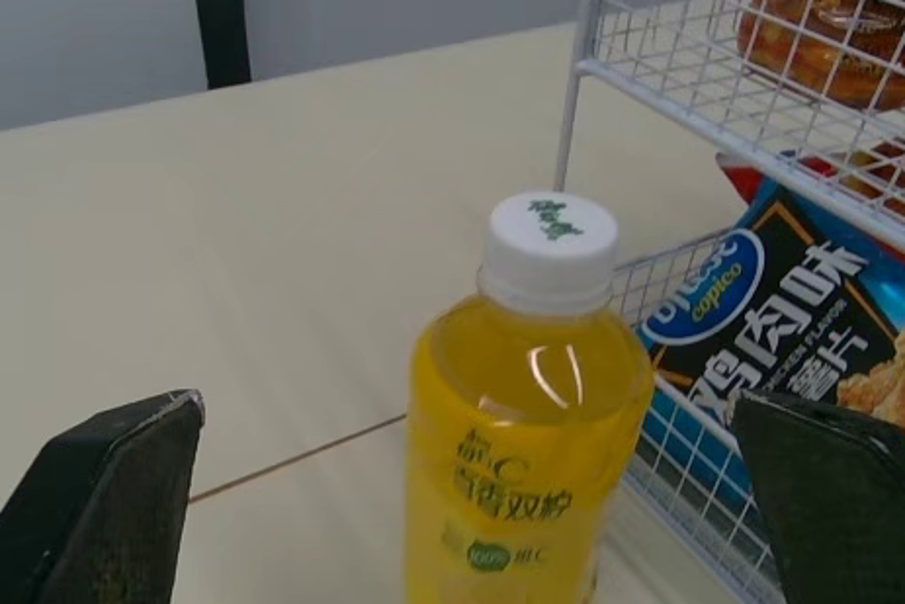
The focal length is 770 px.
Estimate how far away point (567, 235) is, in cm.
16.6
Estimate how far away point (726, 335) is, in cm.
27.1
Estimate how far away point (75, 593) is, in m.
0.064
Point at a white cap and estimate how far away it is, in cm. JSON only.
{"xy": [550, 253], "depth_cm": 16.2}
